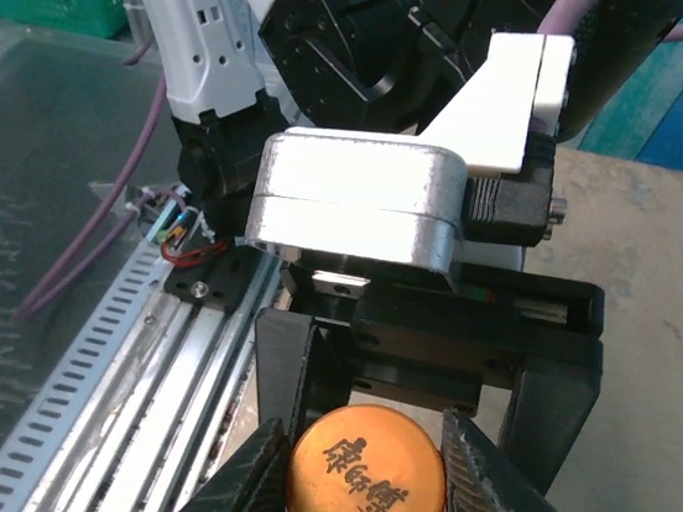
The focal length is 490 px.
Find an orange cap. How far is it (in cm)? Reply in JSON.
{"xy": [365, 482], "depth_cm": 8.5}
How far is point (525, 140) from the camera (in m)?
0.093
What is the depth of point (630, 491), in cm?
36.7
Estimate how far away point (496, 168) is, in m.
0.093
